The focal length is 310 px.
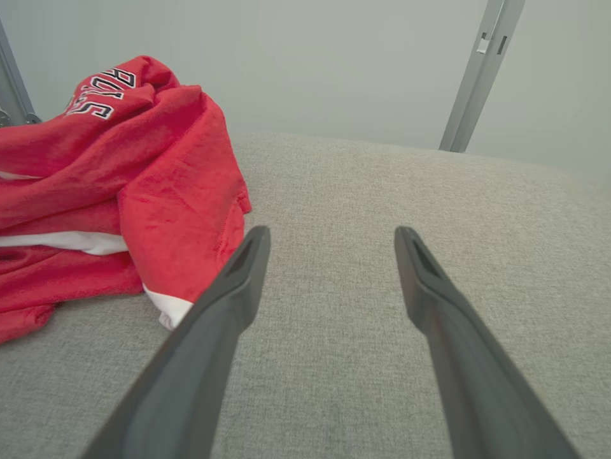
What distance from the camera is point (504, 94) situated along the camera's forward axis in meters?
0.657

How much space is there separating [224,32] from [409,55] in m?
0.380

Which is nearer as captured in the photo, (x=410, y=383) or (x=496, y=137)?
(x=410, y=383)

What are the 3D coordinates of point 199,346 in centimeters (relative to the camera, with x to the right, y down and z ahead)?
(-2.2, 2.5, 6.8)

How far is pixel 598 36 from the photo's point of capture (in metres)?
0.571

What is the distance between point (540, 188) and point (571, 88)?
502 mm

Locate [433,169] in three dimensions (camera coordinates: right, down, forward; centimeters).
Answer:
(15.8, -7.4, 37.0)

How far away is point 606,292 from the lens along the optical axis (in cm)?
22.6

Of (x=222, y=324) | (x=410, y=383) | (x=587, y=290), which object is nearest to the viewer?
(x=222, y=324)

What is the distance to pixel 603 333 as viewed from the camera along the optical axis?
0.654 feet

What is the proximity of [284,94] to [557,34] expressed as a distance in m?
0.580

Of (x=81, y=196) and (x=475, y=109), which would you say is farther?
(x=475, y=109)

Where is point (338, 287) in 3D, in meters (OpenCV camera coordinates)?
(0.024, 0.040, 0.218)

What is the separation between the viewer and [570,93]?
0.644 meters

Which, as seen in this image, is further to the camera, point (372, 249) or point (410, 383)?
point (372, 249)

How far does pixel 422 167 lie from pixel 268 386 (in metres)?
0.308

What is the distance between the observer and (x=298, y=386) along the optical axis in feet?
0.561

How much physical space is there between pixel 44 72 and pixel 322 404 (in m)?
0.874

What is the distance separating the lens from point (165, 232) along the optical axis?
0.187 meters

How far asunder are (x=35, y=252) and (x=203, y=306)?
168 millimetres

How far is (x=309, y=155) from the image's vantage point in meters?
0.374

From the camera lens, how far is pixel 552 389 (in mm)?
173

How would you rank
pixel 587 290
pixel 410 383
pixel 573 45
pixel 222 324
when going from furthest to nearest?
pixel 573 45 → pixel 587 290 → pixel 410 383 → pixel 222 324
